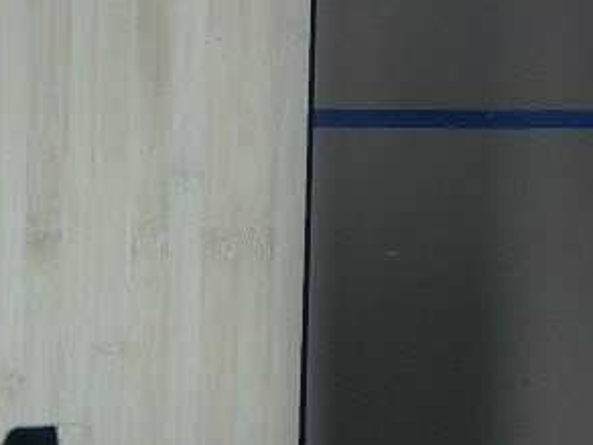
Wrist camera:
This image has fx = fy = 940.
how far the spot at pixel <68, 374> from the spot at pixel <55, 84>
[centimetres] A rough figure will do. Leave out the unit.
=> 16
how far the spot at pixel <224, 147> from the spot at pixel <457, 326>
[centimetres] A rough figure will do. Leave out the unit.
=> 16
how far the spot at pixel <114, 263> from the spot at pixel <51, 433>
[centimetres] A rough figure will do. Leave out the unit.
=> 10
How far is the spot at pixel <457, 326> from me, looking through this camera (centimetres)? A rough figure will do. Leave out the unit.
=> 53
Please tell me the depth of the spot at pixel <224, 147> as seen from the camera. [centimetres] A rough figure will do. Leave out the unit.
=> 50
How far off is the spot at pixel <55, 84> from whoever took this picture (centimetres)? A rough figure will do. Leave out the unit.
=> 49
Check whether the distance from the camera to the spot at pixel <376, 43> exceeds 100 centimeters.
=> no
depth from camera for the spot at pixel <114, 263>
[centimetres] A rough figure will do. Leave out the unit.
=> 51
